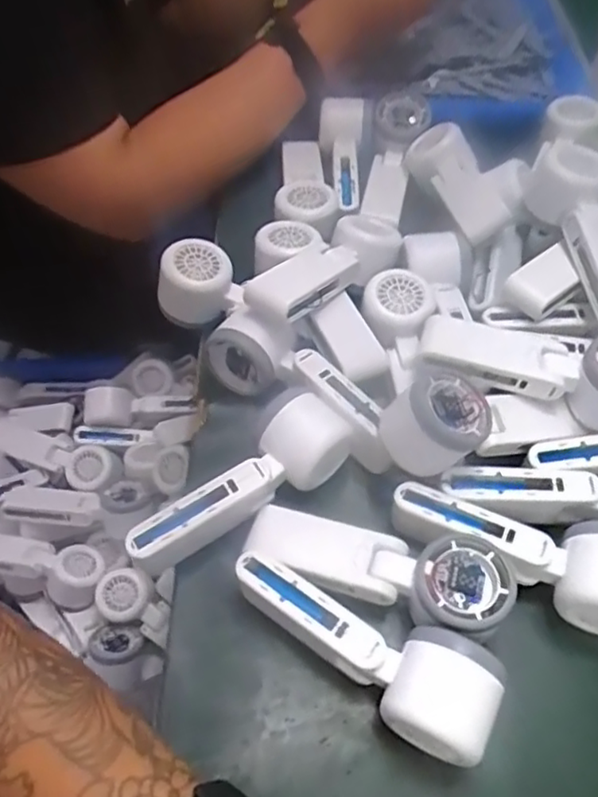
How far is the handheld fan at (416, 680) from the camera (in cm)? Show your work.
Edge pixels: (235, 574), (497, 715)
Real size ~ 17.3 cm
Apparent size = sqrt((497 - 235)**2 + (715 - 574)**2) = 298 px
Focal length ~ 630 px
Distance = focal length * real size / apparent size = 630 * 17.3 / 298 = 36.6 cm
